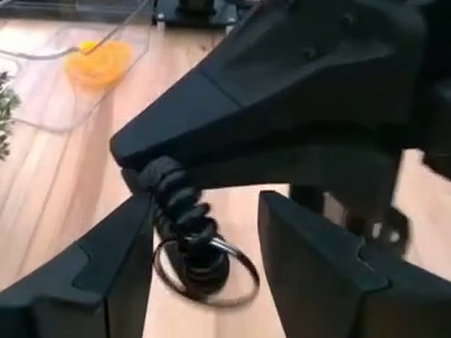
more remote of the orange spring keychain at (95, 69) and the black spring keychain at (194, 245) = orange spring keychain
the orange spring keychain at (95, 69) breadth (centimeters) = 9
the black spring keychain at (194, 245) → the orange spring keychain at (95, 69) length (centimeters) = 50
